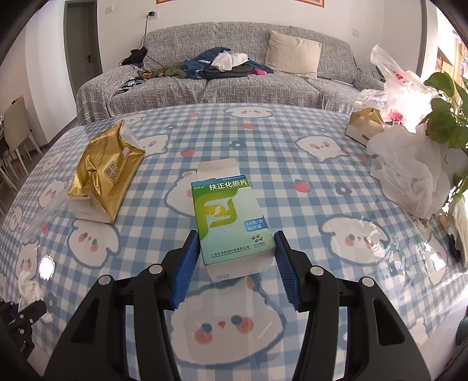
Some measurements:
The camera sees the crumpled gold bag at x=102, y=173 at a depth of 7.8 inches.
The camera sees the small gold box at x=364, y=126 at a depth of 12.5 inches.
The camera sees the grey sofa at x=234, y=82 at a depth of 32.7 inches.
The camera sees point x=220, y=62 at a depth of 36.5 inches.
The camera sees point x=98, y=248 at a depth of 6.4 inches.
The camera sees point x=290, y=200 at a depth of 8.8 inches.
